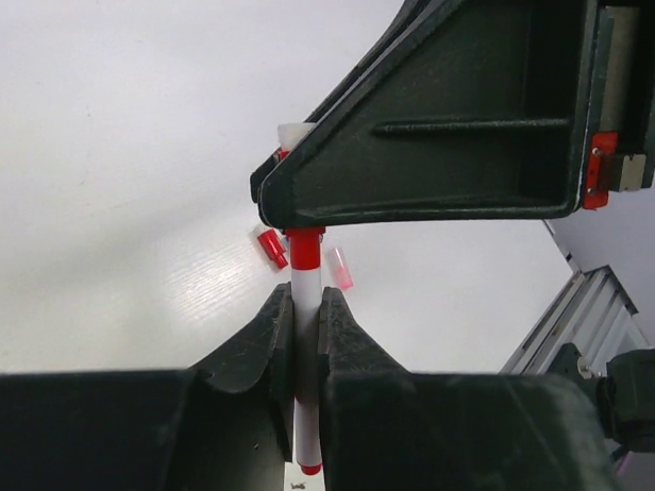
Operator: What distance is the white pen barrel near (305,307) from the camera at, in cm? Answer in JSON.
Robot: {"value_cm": 12.0}
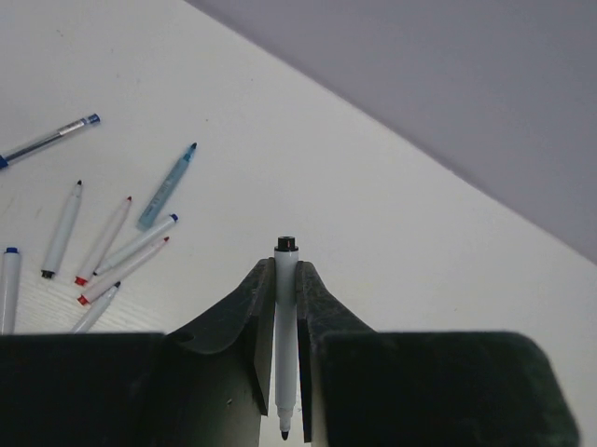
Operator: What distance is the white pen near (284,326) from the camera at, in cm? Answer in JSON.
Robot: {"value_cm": 13.7}
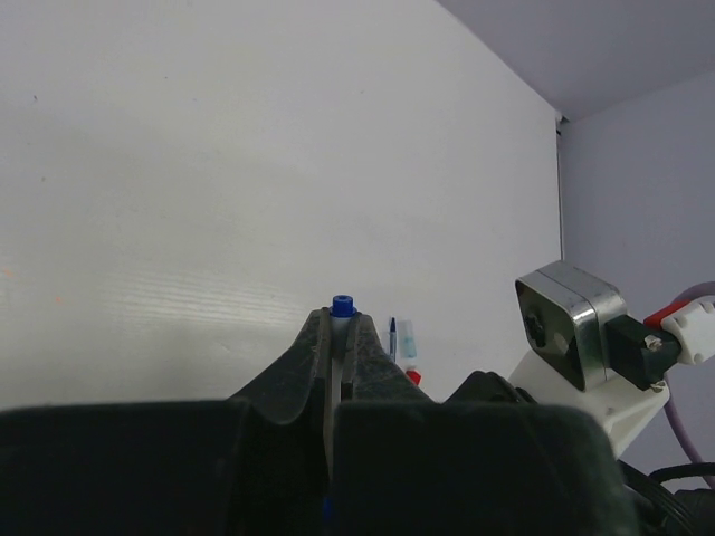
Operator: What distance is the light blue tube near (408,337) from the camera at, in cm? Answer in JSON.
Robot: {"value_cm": 45.7}
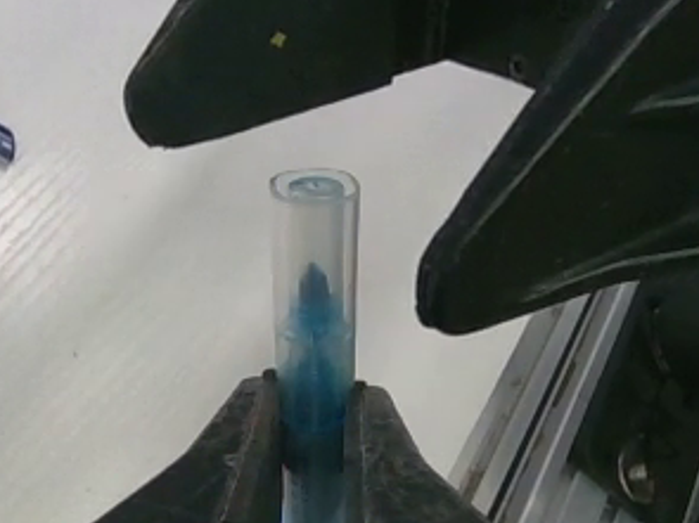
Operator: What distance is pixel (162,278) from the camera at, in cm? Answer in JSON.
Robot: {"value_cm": 36.5}
